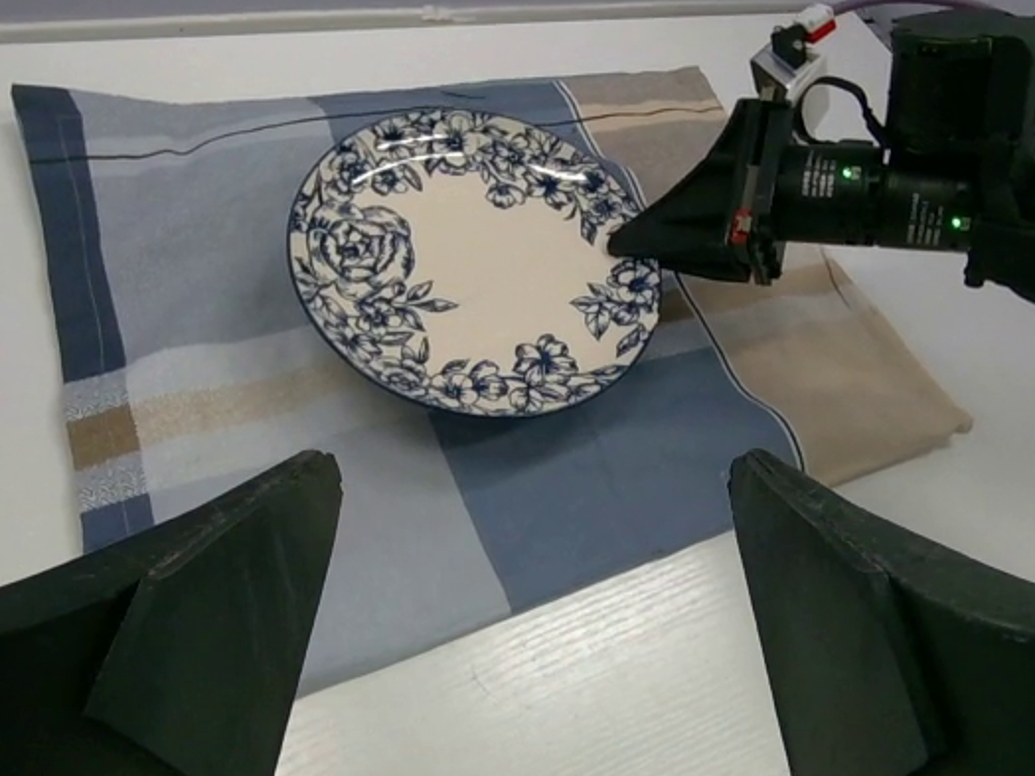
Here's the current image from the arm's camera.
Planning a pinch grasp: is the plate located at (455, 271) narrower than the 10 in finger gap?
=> Yes.
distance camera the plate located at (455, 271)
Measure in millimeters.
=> 450 mm.
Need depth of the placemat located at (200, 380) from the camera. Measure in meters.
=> 0.421 m.
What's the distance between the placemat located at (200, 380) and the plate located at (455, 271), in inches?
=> 6.0 in.
